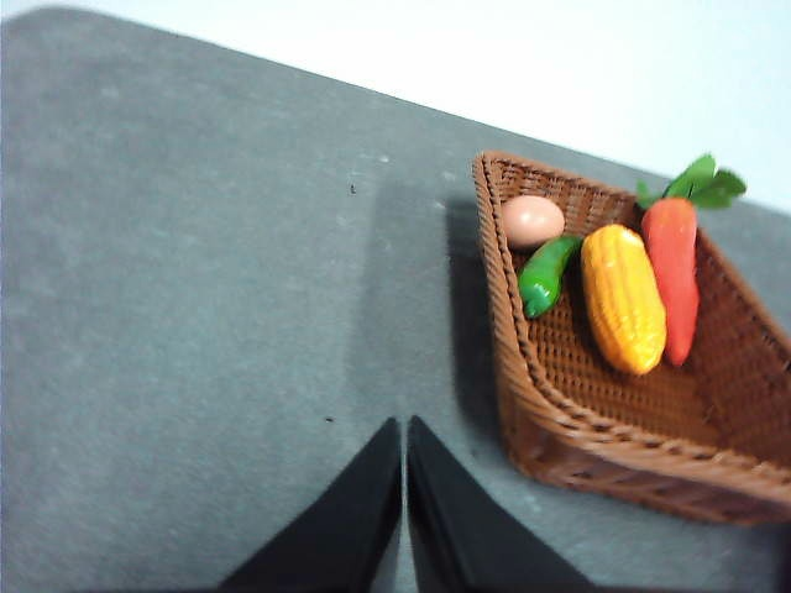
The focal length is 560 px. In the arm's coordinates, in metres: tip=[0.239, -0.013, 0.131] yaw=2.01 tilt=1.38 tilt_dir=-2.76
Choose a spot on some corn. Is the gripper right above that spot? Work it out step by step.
Corn: at (623, 297)
Going straight down, the gripper lands: below the picture
Error right in the picture ≈ 0.156 m
Error up in the picture ≈ 0.206 m
Picture right, in the arm's axes = (cos(yaw), sin(yaw)) = (cos(2.01), sin(2.01)) = (-0.425, 0.905)
Picture up, in the arm's axes = (-sin(yaw), cos(yaw)) = (-0.905, -0.425)
Move = error right × picture right + error up × picture up = 0.156 × (-0.425, 0.905) + 0.206 × (-0.905, -0.425) = (-0.253, 0.054) m
Target = tip + move = (0.239, -0.013) + (-0.253, 0.054) = (-0.014, 0.041) m
Length of the move = √((-0.253)² + 0.054²) = 0.259 m
Lined up (within 0.02 m)? 0.259 ≥ 0.02, so no
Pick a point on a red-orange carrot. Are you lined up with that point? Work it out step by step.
Red-orange carrot: at (672, 278)
Going straight down, the gripper lands: below the picture
Error right in the picture ≈ 0.214 m
Error up in the picture ≈ 0.260 m
Picture right, in the arm's axes = (cos(yaw), sin(yaw)) = (cos(2.01), sin(2.01)) = (-0.425, 0.905)
Picture up, in the arm's axes = (-sin(yaw), cos(yaw)) = (-0.905, -0.425)
Move = error right × picture right + error up × picture up = 0.214 × (-0.425, 0.905) + 0.260 × (-0.905, -0.425) = (-0.326, 0.083) m
Target = tip + move = (0.239, -0.013) + (-0.326, 0.083) = (-0.087, 0.070) m
Length of the move = √((-0.326)² + 0.083²) = 0.336 m
Lined up (within 0.02 m)? 0.336 ≥ 0.02, so no
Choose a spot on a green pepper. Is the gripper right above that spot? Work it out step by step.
Green pepper: at (543, 276)
Going straight down, the gripper lands: below the picture
Error right in the picture ≈ 0.110 m
Error up in the picture ≈ 0.225 m
Picture right, in the arm's axes = (cos(yaw), sin(yaw)) = (cos(2.01), sin(2.01)) = (-0.425, 0.905)
Picture up, in the arm's axes = (-sin(yaw), cos(yaw)) = (-0.905, -0.425)
Move = error right × picture right + error up × picture up = 0.110 × (-0.425, 0.905) + 0.225 × (-0.905, -0.425) = (-0.250, 0.004) m
Target = tip + move = (0.239, -0.013) + (-0.250, 0.004) = (-0.011, -0.009) m
Length of the move = √((-0.250)² + 0.004²) = 0.250 m
Lined up (within 0.02 m)? 0.250 ≥ 0.02, so no
